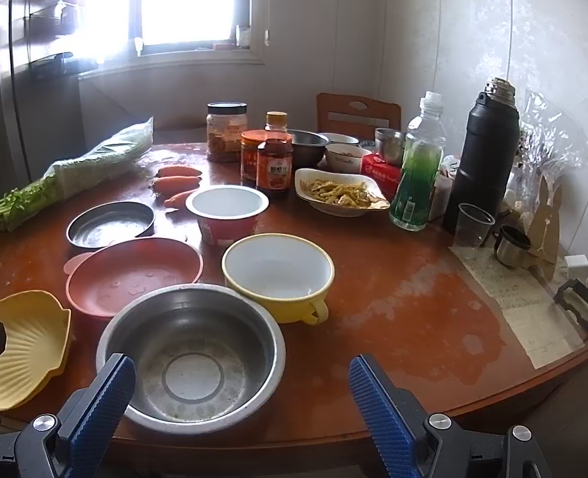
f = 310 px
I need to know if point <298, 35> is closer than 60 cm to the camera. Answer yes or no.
no
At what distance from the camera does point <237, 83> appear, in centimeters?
about 138.7 cm
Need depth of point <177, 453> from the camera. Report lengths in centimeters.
about 18.4 cm
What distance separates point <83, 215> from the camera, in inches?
about 16.2 in
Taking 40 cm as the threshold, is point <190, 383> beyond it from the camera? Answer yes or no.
no
